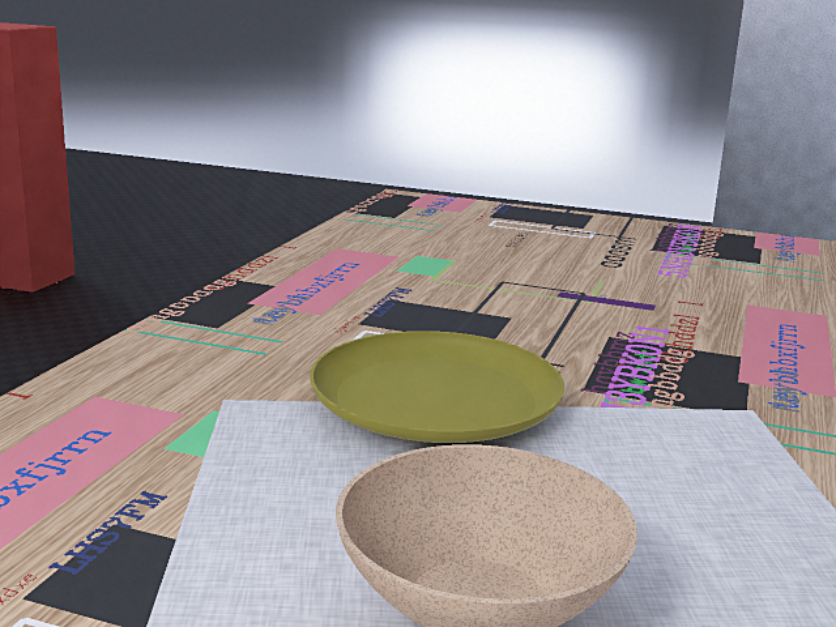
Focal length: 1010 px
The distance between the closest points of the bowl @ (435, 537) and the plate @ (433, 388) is 81 mm.
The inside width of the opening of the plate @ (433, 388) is 163 mm.
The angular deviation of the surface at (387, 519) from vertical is 38°.
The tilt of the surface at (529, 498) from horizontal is 55°.
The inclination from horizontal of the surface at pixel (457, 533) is 46°.
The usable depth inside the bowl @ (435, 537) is 44 mm.
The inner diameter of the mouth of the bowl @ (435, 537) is 126 mm.
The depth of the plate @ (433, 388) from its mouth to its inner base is 15 mm.
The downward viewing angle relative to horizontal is 19°.
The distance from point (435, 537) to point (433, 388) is 202 mm.
